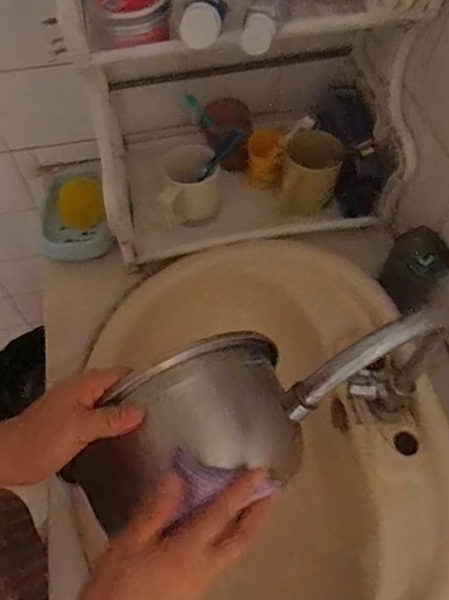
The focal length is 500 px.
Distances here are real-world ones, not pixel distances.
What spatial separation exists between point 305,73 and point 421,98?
183mm

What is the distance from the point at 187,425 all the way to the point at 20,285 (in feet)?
2.614

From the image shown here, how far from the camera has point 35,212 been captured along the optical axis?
35.15 inches

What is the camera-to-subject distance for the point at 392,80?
0.644 meters

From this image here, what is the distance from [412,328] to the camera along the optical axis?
0.344m

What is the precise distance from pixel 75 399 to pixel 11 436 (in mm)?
51

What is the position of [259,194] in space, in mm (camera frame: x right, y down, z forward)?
(52, -161, 743)

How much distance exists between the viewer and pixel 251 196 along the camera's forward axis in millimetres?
744

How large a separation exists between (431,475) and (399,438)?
0.156ft

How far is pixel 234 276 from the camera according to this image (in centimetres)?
71.4

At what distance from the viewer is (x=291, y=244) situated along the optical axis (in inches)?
28.19

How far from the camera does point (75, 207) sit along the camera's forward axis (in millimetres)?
782

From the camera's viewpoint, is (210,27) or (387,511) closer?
(210,27)

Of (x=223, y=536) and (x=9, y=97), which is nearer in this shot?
(x=223, y=536)

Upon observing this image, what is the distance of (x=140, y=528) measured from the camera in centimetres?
35.3

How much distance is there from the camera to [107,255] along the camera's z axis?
71.7 cm

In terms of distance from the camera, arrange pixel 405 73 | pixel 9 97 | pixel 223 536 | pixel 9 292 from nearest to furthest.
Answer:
pixel 223 536, pixel 405 73, pixel 9 97, pixel 9 292

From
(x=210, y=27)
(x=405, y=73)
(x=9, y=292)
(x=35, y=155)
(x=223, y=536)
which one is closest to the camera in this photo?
(x=223, y=536)

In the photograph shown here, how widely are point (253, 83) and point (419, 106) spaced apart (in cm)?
24.7

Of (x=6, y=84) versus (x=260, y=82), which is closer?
(x=6, y=84)

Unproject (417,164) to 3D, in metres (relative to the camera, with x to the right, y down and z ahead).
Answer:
(0.257, -0.182, 0.659)

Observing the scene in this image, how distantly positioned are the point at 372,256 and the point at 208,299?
24.3 cm

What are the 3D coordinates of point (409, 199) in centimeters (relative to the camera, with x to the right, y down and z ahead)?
(25.2, -13.8, 67.9)
